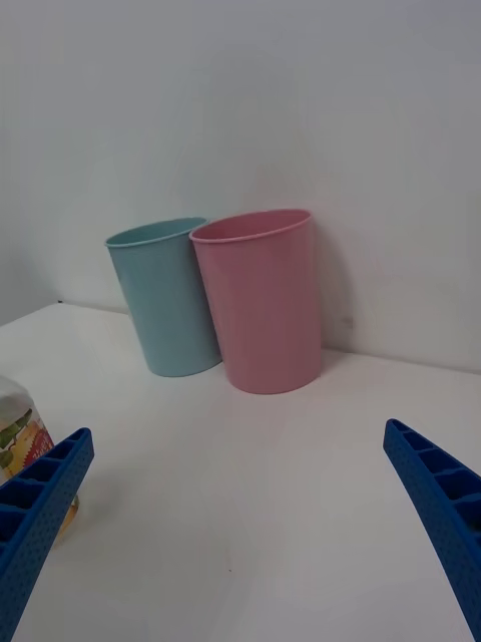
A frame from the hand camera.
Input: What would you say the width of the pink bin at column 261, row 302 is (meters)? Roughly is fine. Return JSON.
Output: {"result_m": 0.15}
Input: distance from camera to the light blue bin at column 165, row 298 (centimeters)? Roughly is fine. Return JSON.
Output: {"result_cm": 58}
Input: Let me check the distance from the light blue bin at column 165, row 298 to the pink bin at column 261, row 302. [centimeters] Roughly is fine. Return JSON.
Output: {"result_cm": 16}
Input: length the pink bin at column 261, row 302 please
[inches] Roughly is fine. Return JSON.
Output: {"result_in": 11}
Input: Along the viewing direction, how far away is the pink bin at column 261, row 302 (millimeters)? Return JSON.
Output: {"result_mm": 489}
